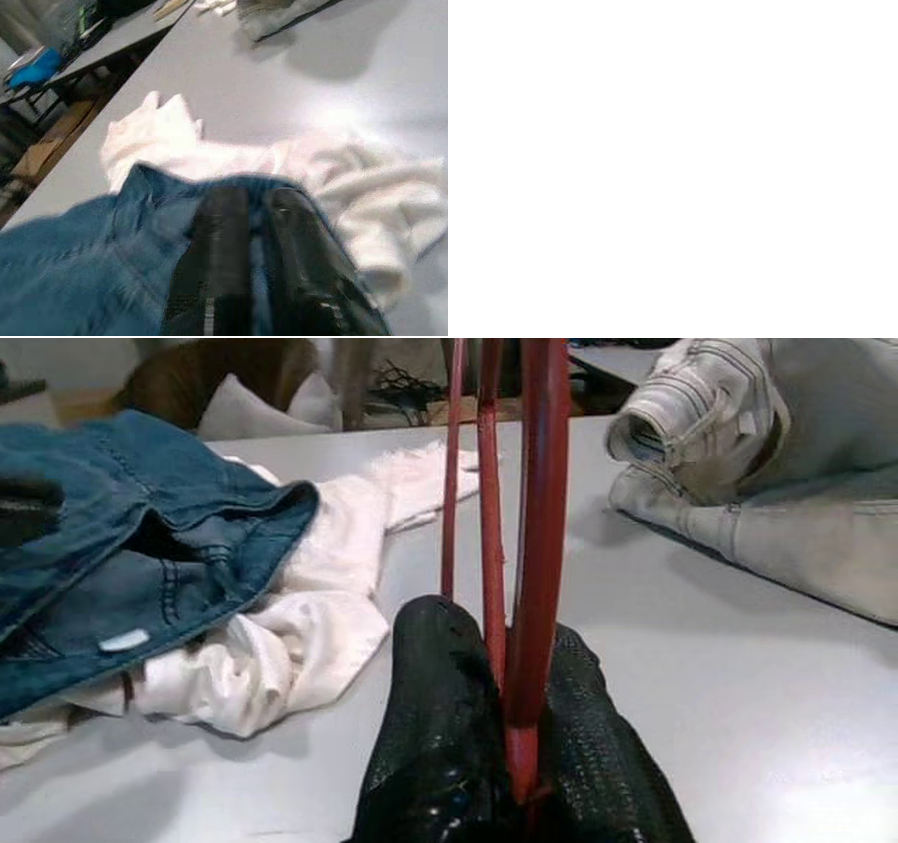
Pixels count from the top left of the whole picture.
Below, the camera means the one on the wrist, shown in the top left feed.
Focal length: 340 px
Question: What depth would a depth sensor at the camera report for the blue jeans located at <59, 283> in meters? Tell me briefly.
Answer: Approximately 0.170 meters.

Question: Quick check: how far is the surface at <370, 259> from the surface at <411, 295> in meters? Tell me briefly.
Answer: Close to 0.031 meters.

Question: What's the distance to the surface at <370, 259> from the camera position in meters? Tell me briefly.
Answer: Roughly 0.157 meters from the viewpoint.

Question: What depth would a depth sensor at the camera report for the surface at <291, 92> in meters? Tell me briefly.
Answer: I'd say 0.351 meters.

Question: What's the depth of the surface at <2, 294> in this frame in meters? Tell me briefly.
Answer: 0.177 meters from the camera.

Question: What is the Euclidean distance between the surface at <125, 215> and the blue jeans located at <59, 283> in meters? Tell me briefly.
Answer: 0.070 meters

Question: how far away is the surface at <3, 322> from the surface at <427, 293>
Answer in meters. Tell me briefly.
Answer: It's about 0.205 meters.

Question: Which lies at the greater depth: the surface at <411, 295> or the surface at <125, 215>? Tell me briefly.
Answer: I think the surface at <125, 215>.

